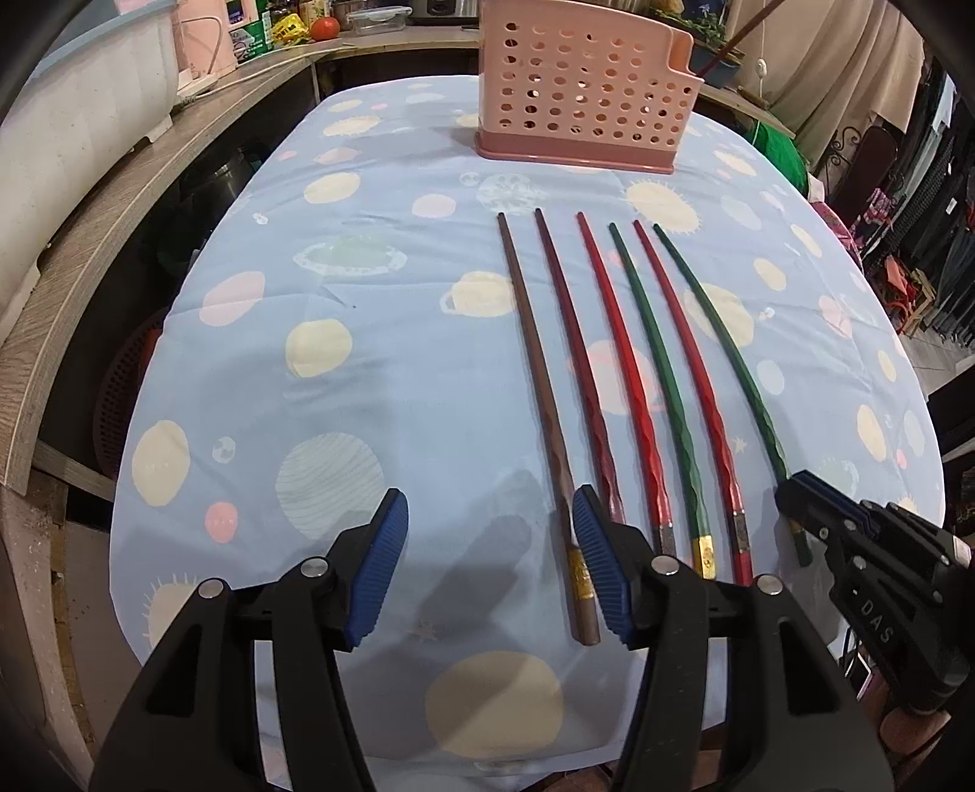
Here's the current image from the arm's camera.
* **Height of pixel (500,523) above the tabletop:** 0.0 cm
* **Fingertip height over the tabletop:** 1.5 cm
